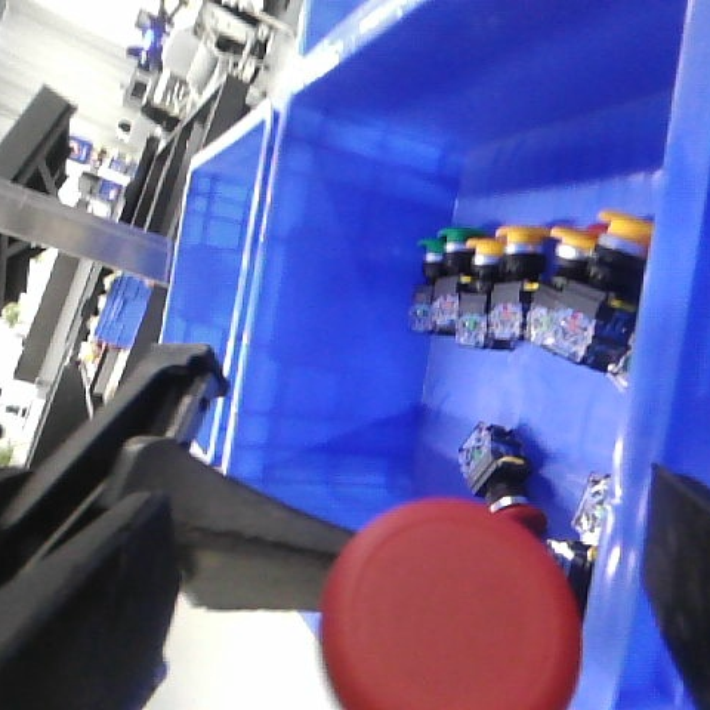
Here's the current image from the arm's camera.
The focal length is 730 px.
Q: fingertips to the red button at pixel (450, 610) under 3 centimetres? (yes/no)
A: Yes
